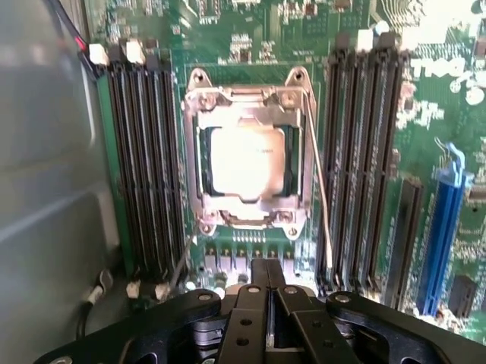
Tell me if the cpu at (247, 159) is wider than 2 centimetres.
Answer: Yes.
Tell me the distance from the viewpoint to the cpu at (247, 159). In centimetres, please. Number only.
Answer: 17.4
